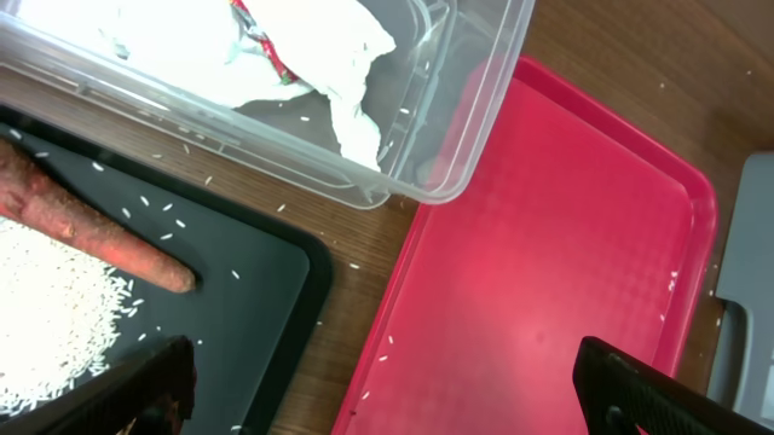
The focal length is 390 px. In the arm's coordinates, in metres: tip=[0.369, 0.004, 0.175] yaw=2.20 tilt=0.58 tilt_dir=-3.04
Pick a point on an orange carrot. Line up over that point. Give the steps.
Orange carrot: at (97, 230)
Going straight down, the gripper lands at: (303, 276)
Offset right in the picture ≈ -0.114 m
Offset up in the picture ≈ 0.030 m
Picture right, in the arm's axes = (cos(yaw), sin(yaw)) = (cos(2.20), sin(2.20)) = (-0.589, 0.808)
Picture up, in the arm's axes = (-sin(yaw), cos(yaw)) = (-0.808, -0.589)
Move = offset right × picture right + offset up × picture up = -0.114 × (-0.589, 0.808) + 0.030 × (-0.808, -0.589) = (0.043, -0.110) m
New position = tip + move = (0.369, 0.004) + (0.043, -0.110) = (0.412, -0.106) m
Distance to move = √(0.043² + (-0.110)²) = 0.118 m
Lined up already (within 0.02 m)? 0.118 ≥ 0.02, so no
